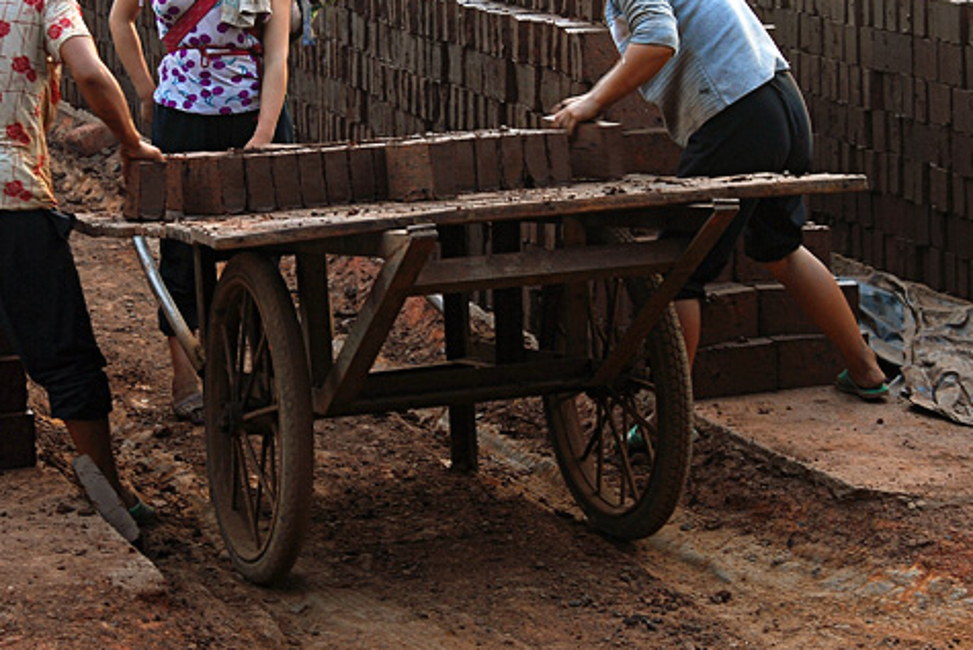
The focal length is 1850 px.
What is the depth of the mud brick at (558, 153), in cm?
459.8
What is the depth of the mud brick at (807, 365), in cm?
608.2
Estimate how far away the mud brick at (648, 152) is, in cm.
594.1
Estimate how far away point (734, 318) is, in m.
5.988
